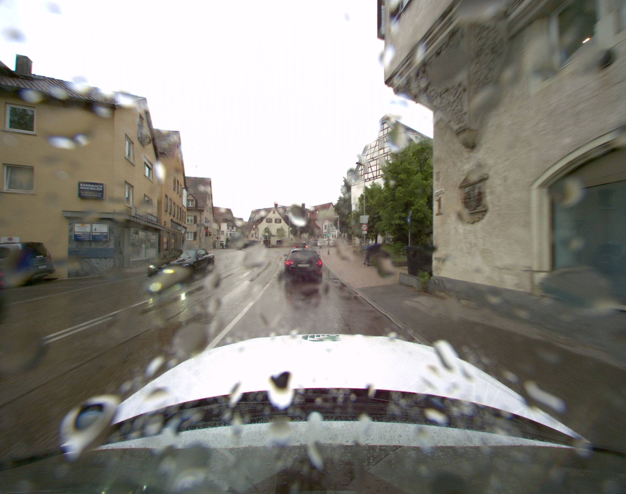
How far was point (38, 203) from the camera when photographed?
11.3 metres

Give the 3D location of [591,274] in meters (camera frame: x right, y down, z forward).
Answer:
(4.49, 0.47, 3.84)

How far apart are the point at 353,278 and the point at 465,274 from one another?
218 inches

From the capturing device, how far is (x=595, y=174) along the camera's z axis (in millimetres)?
3412

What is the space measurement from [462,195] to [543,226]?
192 cm

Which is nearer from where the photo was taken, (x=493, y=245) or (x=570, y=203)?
(x=570, y=203)

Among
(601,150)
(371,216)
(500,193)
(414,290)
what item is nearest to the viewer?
(601,150)

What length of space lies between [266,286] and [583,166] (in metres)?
8.46

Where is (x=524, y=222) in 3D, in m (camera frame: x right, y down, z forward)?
(3.74, -0.42, 4.22)

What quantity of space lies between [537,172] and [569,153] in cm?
46

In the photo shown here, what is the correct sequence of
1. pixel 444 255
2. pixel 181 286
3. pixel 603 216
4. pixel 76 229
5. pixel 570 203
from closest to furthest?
pixel 603 216 < pixel 570 203 < pixel 444 255 < pixel 181 286 < pixel 76 229

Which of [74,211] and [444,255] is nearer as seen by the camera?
[444,255]

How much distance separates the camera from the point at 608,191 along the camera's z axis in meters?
3.58

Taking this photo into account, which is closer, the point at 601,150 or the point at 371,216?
the point at 601,150

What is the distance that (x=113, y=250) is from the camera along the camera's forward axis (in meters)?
12.3

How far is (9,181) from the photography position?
36.3ft

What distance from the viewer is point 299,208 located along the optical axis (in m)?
28.3

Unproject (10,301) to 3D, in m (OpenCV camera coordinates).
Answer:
(-5.25, 0.94, 4.01)

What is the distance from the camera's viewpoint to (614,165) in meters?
3.19

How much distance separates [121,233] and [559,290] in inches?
744

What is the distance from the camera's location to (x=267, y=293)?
756 centimetres

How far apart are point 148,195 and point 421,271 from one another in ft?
66.1

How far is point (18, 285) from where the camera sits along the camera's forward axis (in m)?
4.05
